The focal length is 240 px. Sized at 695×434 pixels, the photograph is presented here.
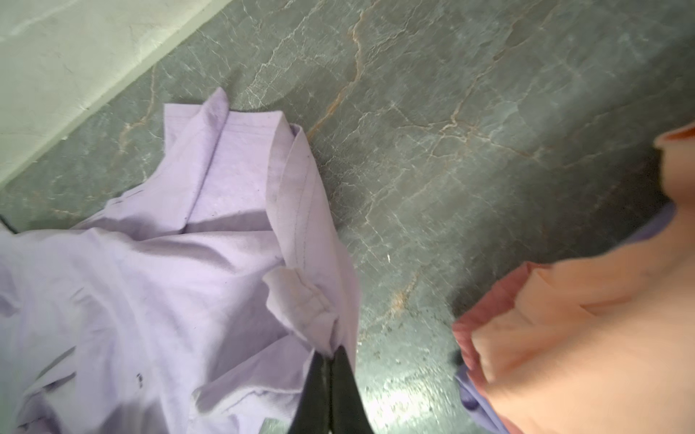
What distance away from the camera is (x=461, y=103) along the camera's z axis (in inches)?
8.06

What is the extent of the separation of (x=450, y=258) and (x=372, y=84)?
0.531ft

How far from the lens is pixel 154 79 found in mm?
285

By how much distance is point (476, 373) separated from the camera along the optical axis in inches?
6.28

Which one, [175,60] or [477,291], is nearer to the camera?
[477,291]

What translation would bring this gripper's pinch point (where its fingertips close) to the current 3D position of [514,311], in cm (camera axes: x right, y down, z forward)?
(12.3, 0.8, 6.8)

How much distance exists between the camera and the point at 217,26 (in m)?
0.26

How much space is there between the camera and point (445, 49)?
0.21 meters

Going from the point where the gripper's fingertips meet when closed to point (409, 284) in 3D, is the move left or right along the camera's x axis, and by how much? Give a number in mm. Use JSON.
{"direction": "right", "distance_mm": 69}

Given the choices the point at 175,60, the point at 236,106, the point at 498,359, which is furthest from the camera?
the point at 175,60

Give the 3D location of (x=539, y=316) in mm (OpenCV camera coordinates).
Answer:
(123, 55, 144)

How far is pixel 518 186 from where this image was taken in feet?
0.64

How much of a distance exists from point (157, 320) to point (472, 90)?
37.7 cm

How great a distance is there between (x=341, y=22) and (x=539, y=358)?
279 millimetres

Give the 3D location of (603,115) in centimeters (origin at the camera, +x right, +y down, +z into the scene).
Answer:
(20.2, -7.1, 18.1)

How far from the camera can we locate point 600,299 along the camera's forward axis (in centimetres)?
13.3

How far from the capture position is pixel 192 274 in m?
0.25

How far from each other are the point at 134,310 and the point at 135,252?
2.57 inches

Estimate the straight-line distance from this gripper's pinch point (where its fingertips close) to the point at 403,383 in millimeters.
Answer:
162

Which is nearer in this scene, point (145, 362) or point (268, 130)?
point (268, 130)

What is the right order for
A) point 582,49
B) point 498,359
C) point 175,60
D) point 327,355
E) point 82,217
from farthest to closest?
point 82,217
point 175,60
point 582,49
point 498,359
point 327,355

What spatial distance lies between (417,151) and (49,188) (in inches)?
18.61

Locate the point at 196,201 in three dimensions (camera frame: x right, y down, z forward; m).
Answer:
(-0.147, -0.016, 0.263)

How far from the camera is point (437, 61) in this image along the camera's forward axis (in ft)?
0.69

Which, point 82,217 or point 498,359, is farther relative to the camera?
point 82,217

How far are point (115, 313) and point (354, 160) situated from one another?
31.9 cm

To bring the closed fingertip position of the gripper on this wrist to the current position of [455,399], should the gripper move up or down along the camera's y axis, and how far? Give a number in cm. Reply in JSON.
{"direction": "down", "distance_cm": 9.3}
